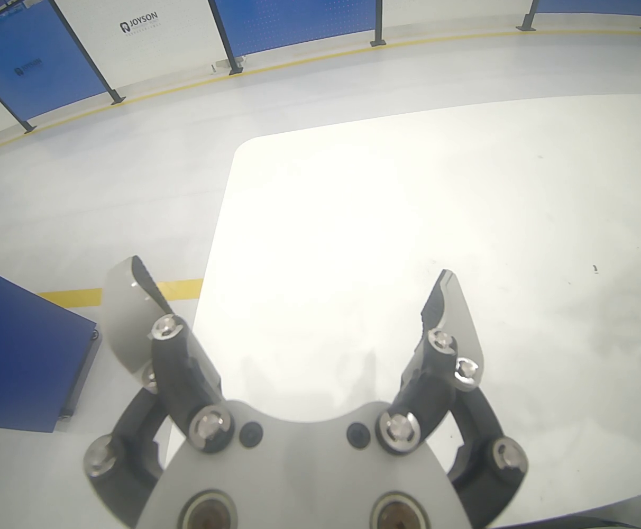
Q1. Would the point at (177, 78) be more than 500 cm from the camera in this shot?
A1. no

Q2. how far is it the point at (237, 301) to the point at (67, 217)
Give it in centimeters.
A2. ~220 cm

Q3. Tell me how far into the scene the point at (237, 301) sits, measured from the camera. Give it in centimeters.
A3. I'd estimate 31 cm.

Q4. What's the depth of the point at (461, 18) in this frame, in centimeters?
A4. Looks like 231 cm.

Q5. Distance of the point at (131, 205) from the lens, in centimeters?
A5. That's 160 cm.

